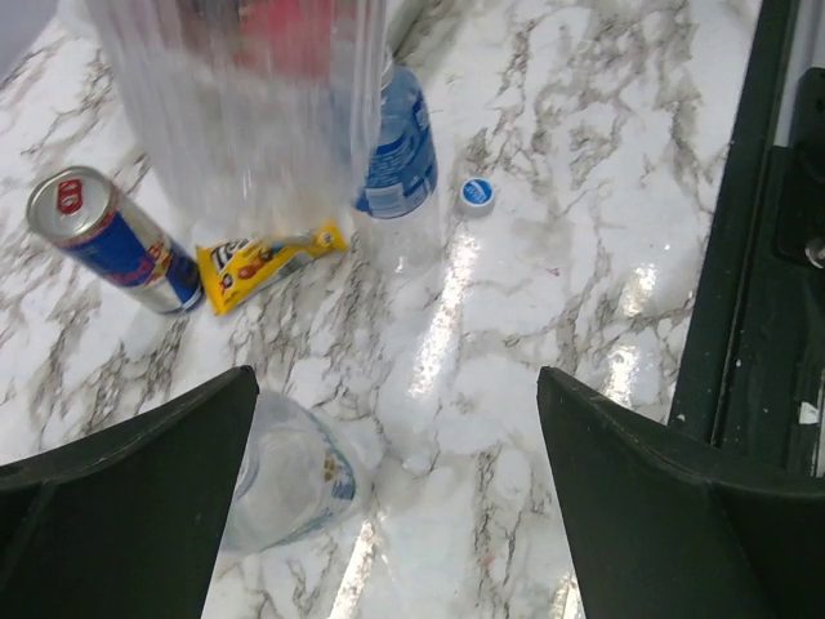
Give your best guess for how wide the white bottle cap is. In centimeters, please. Just the number.
2.9
the depth at the yellow snack packet in centimeters? Just the number.
39.5
how far is the yellow snack packet at column 236, row 267 from the white bottle cap at column 477, row 199 in real life
In centimeters, please. Just the number.
20.2
